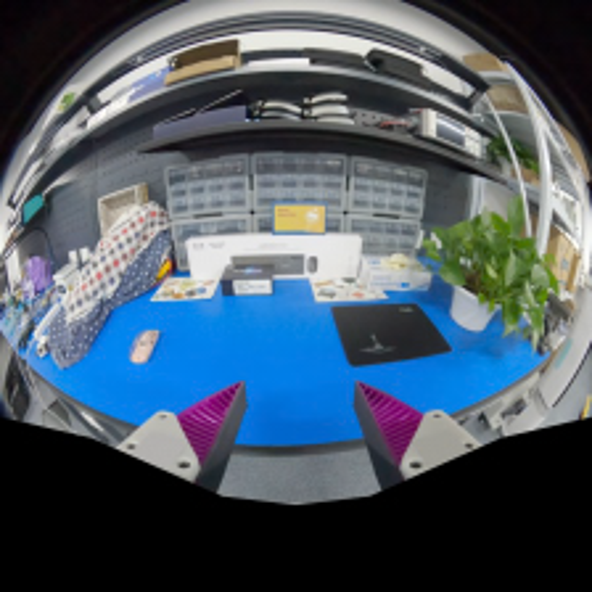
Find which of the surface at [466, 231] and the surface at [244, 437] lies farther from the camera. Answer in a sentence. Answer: That's the surface at [466, 231].
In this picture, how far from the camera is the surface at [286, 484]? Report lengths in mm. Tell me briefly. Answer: Roughly 804 mm from the viewpoint.
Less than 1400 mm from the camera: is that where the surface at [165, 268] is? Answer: yep
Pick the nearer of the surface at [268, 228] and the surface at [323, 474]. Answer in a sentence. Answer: The surface at [268, 228] is the nearer one.
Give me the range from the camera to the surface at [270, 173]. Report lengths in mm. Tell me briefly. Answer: Close to 614 mm.
